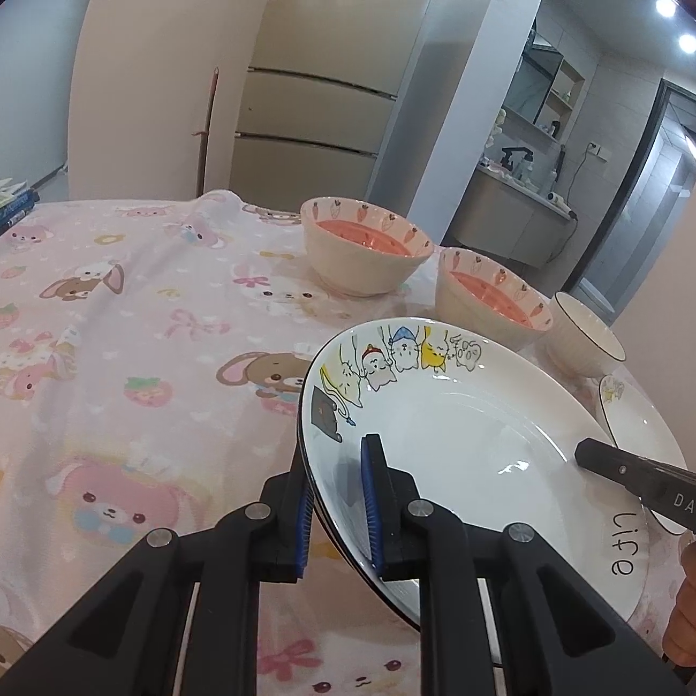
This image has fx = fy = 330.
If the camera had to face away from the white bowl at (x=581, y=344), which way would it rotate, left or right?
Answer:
left
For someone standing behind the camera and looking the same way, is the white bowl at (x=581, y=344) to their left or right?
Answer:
right
